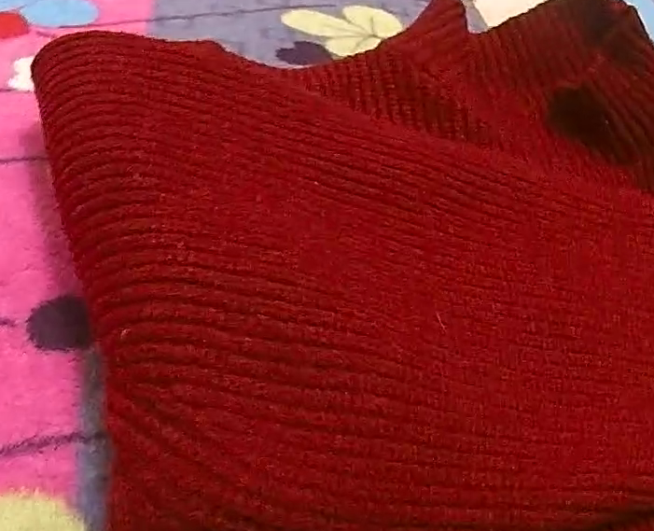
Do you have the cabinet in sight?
no
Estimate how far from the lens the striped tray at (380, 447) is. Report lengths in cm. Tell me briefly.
I'd need a view that shows the striped tray, and this one doesn't.
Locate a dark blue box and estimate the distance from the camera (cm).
This photo doesn't show any dark blue box.
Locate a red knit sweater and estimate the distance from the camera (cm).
(410, 293), 18.9 cm
